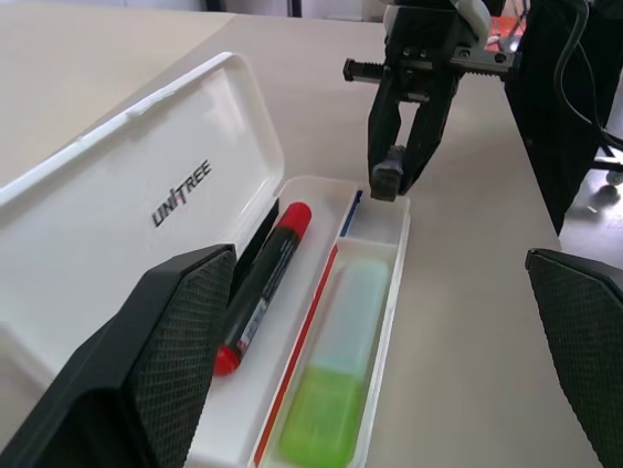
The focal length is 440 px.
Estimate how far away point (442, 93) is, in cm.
24.8
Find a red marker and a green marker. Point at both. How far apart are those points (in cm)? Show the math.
Red marker: pixel (249, 304), depth ~ 21.2 cm
Green marker: pixel (320, 432), depth ~ 17.2 cm
Offset across the image ~ 5.8 cm
Depth offset = 21.2 - 17.2 = 4.0 cm
Total distance = sqrt(offset across the image**2 + depth offset**2) = sqrt(5.8**2 + 4.0**2) = 7.0 cm
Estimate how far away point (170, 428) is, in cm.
6.7
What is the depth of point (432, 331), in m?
0.214
